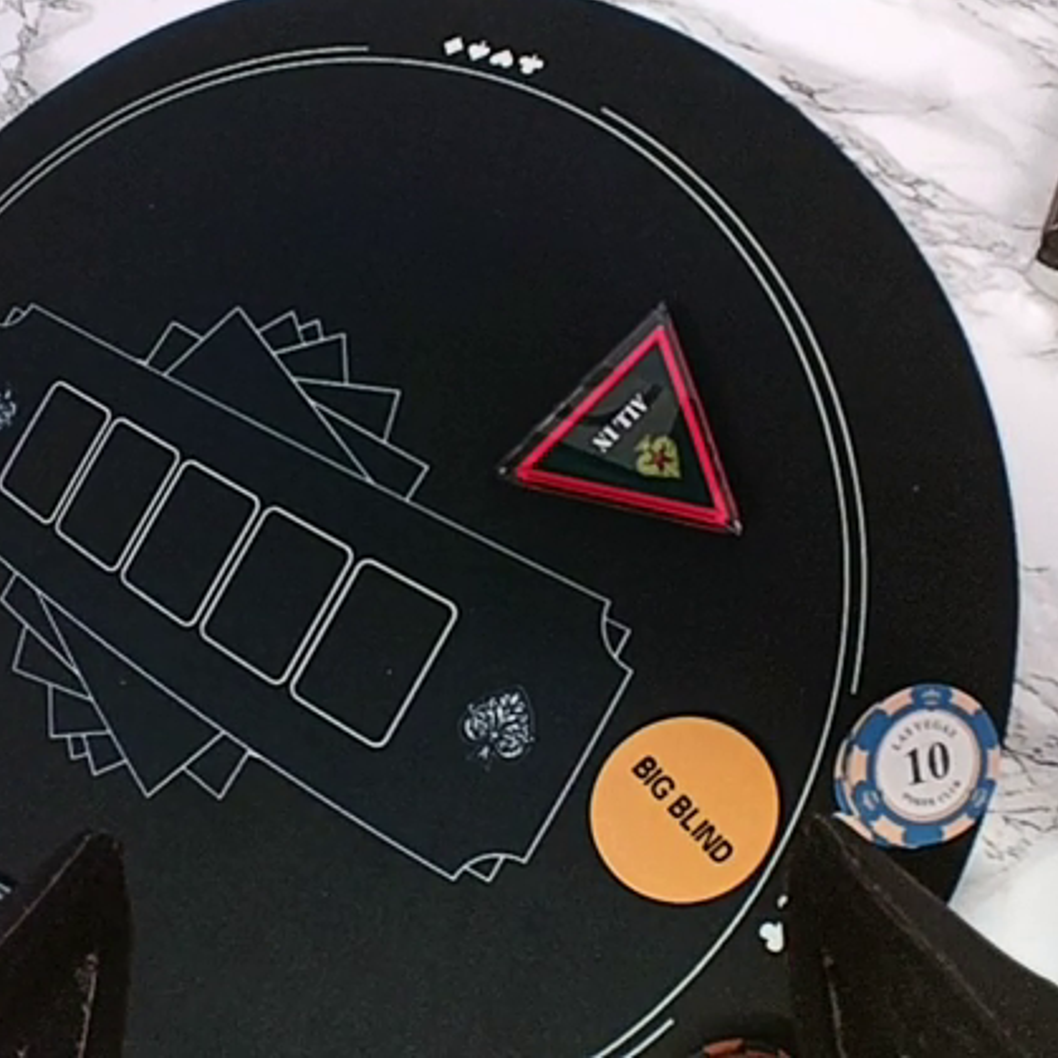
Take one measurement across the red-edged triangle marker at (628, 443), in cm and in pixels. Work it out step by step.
Actual span ≈ 5.6 cm
Opposite edges: (515, 484), (703, 417)
Span in pixels = √((703 − 515)² + (484 − 417)²) = 200 px
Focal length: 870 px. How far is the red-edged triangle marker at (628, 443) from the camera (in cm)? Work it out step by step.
Distance from the camera = focal length × actual span ÷ span in pixels = 870 × 5.6 ÷ 200 = 24.4 cm
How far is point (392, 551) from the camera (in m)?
0.248
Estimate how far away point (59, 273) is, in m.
0.318
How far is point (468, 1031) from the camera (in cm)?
19.9
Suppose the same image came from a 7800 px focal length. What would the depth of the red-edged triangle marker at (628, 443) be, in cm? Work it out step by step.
Distance from the camera = focal length × actual span ÷ span in pixels = 7800 × 5.6 ÷ 200 = 218.4 cm
